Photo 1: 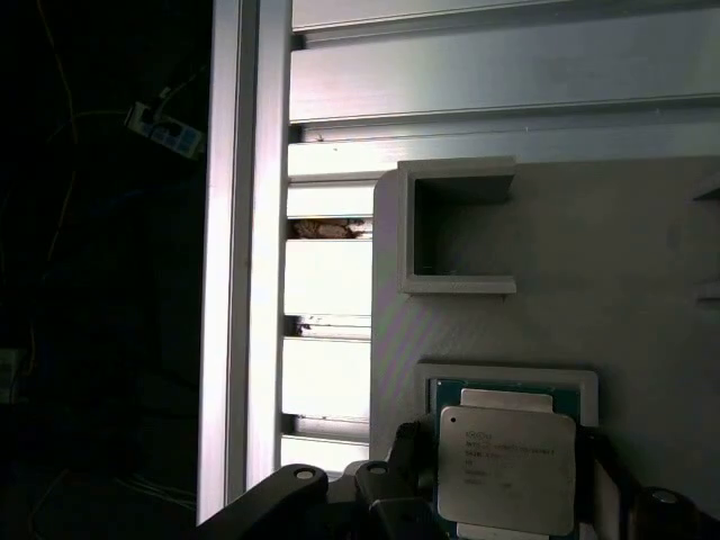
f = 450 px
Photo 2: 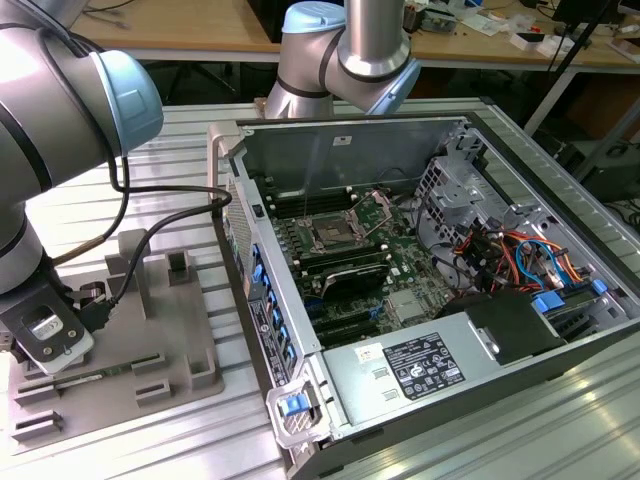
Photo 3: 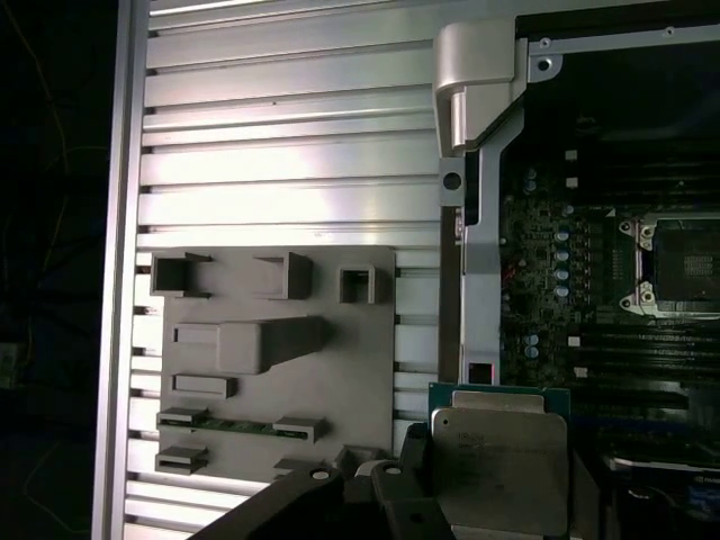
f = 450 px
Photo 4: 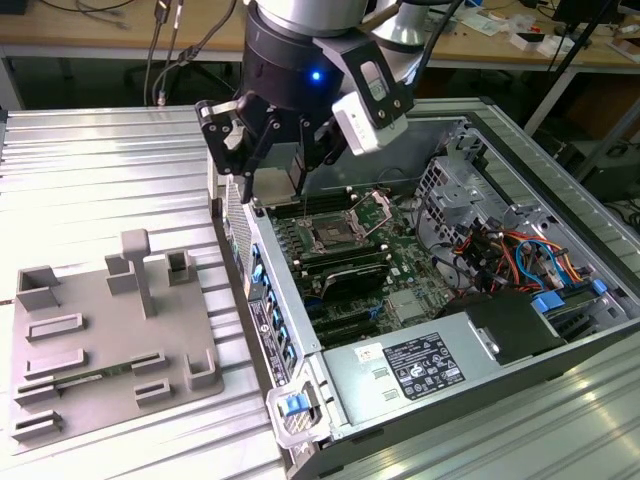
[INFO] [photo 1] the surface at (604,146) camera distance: 15.8 centimetres
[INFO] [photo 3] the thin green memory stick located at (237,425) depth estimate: 37.6 centimetres
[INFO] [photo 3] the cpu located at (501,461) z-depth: 11.4 centimetres
